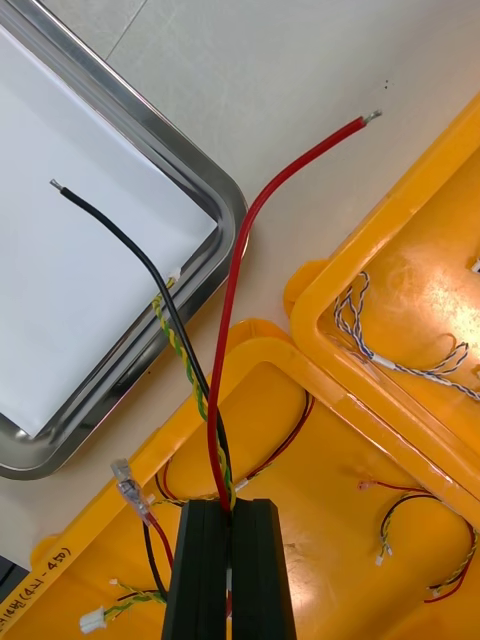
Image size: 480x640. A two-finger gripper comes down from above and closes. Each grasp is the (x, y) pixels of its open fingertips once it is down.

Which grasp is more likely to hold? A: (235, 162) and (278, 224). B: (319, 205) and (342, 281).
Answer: A

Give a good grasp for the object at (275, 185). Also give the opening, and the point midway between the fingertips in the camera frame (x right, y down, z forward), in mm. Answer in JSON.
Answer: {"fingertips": [[293, 128], [325, 183]], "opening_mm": 26, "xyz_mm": [33, -69, 166]}

